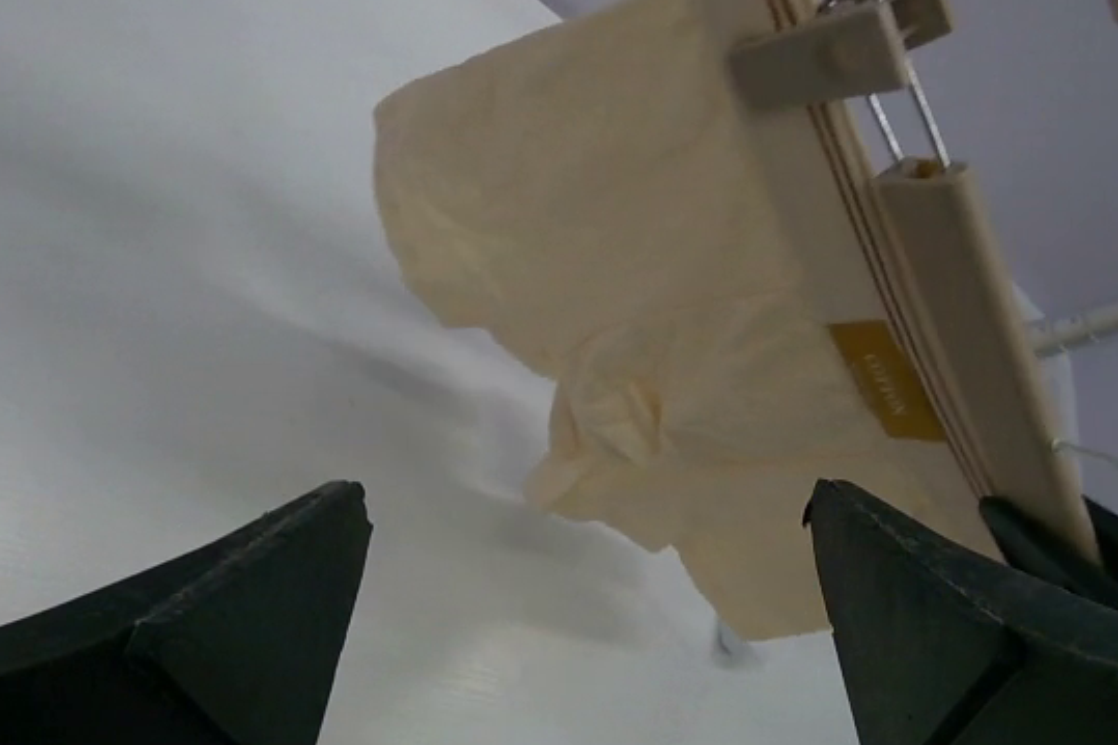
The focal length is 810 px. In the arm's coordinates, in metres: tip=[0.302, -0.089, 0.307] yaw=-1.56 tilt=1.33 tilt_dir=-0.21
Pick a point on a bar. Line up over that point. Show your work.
Bar: at (967, 353)
Where the gripper would land: (169, 618)
Error right in the picture ≈ 0.124 m
Error up in the picture ≈ 0.058 m
Picture right, in the arm's axes = (cos(yaw), sin(yaw)) = (cos(-1.56), sin(-1.56)) = (0.011, -1.000)
Picture up, in the arm's axes = (-sin(yaw), cos(yaw)) = (1.000, 0.011)
Move = error right × picture right + error up × picture up = 0.124 × (0.011, -1.000) + 0.058 × (1.000, 0.011) = (0.059, -0.123) m
New position = tip + move = (0.302, -0.089) + (0.059, -0.123) = (0.361, -0.212) m
Length of the move = √(0.059² + (-0.123)²) = 0.136 m
Lined up before the move (within 0.02 m)? 0.136 ≥ 0.02, so no
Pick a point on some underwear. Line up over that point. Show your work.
Underwear: at (637, 310)
Where the gripper would land: (169, 618)
Error right in the picture ≈ 0.093 m
Error up in the picture ≈ 0.102 m
Picture right, in the arm's axes = (cos(yaw), sin(yaw)) = (cos(-1.56), sin(-1.56)) = (0.011, -1.000)
Picture up, in the arm's axes = (-sin(yaw), cos(yaw)) = (1.000, 0.011)
Move = error right × picture right + error up × picture up = 0.093 × (0.011, -1.000) + 0.102 × (1.000, 0.011) = (0.103, -0.092) m
New position = tip + move = (0.302, -0.089) + (0.103, -0.092) = (0.405, -0.181) m
Length of the move = √(0.103² + (-0.092)²) = 0.138 m
Lined up before the move (within 0.02 m)? 0.138 ≥ 0.02, so no
